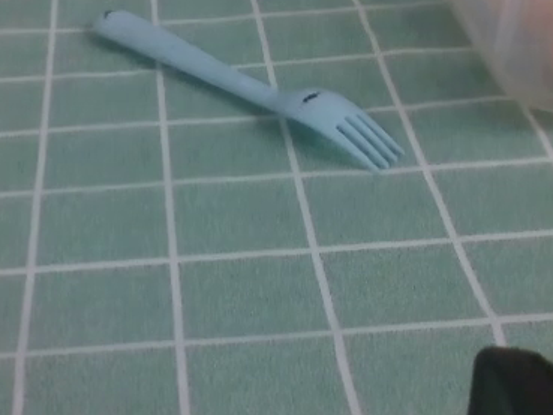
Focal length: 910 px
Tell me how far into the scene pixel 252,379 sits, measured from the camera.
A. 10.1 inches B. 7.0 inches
A
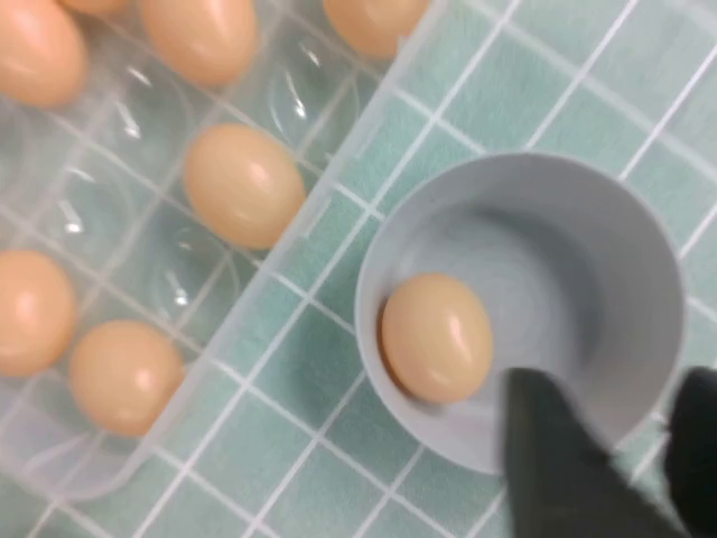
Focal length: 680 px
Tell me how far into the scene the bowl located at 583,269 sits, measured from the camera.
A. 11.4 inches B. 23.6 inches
A
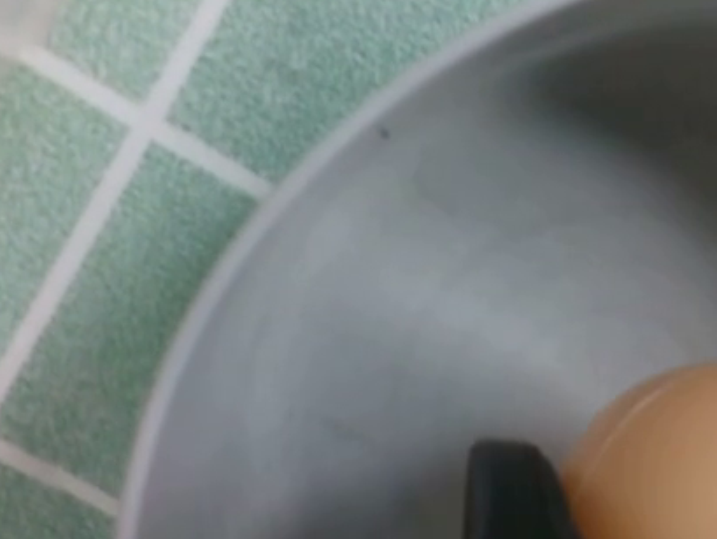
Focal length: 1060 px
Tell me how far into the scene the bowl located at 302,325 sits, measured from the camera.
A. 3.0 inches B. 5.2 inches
B
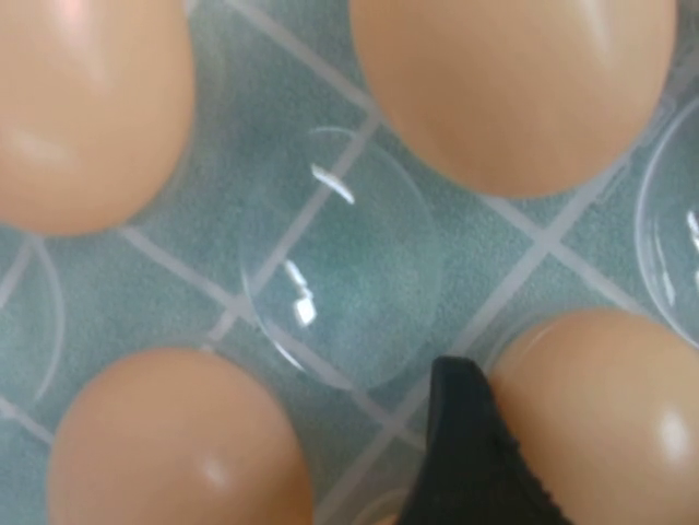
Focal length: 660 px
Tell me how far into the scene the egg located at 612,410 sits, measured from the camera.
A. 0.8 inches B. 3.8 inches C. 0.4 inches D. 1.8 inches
B
